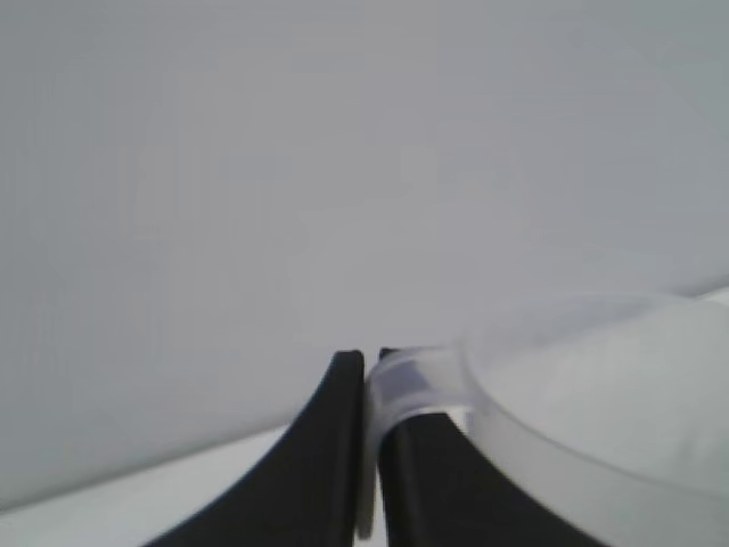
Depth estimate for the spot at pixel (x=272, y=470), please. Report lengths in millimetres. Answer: 78 mm
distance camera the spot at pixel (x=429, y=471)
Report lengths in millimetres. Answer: 78 mm
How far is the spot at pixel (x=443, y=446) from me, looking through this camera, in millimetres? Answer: 84 mm
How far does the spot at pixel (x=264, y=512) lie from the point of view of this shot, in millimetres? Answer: 67 mm
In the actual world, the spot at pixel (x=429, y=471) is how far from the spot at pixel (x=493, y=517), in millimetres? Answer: 13 mm
